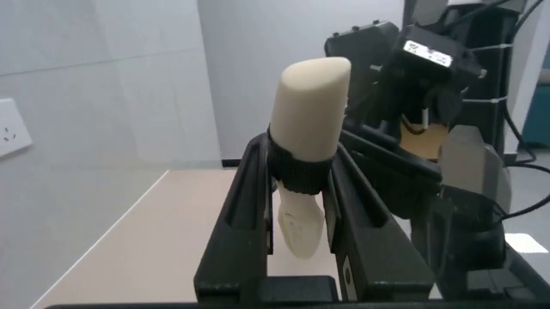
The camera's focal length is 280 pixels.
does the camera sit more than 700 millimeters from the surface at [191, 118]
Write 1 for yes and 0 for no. 1
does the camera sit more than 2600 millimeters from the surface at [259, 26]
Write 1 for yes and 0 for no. 0
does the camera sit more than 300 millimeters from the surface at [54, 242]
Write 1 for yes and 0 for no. 1
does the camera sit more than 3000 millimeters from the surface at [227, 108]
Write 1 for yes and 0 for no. 0
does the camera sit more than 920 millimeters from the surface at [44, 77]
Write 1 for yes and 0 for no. 0
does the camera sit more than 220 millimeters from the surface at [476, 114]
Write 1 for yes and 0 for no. 1
